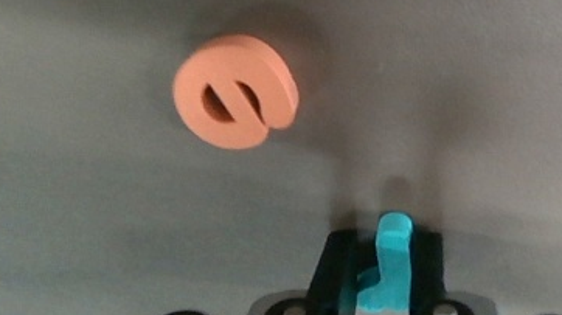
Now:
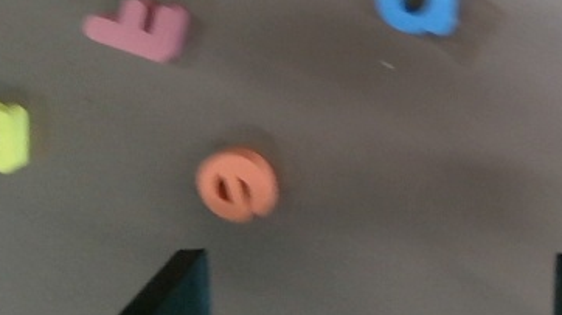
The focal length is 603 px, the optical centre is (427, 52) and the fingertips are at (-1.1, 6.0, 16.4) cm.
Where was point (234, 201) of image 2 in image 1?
[236, 117]
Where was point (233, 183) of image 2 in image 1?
[231, 91]
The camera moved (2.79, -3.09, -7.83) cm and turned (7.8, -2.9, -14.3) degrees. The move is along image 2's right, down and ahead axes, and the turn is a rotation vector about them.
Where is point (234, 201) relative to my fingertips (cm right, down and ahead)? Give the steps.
In image 1: (236, 117)
Lens distortion: small
Without the rotation = (236, 117) rotated by (-7.8, 2.9, 14.3) degrees = (245, 153)
Parallax in y = 153 − 201 = -48 px
Pixels from centre = 153 − 52 = 101 px
Depth = (focal length × move down − pixels from centre × move ahead) / parallax = (603 × (-3.09) − 101 × (-7.83)) / (-48) = (-1863.27 − (-790.83)) / (-48) = -1072.44 / (-48) = 22.3 cm
Right of the camera = (x − centre x) × depth / focal length = (234 − 427) × 22.3 / 603 = -7.1 cm
Down from the camera = (y − centre y) × depth / focal length = (201 − 52) × 22.3 / 603 = 5.5 cm
Offset = (right, down, depth) − fingertips = (-7.1, 5.5, 22.3) − (-1.1, 6.0, 16.4) = (-6.0, -0.5, 5.9) cm
Between the fingers? no
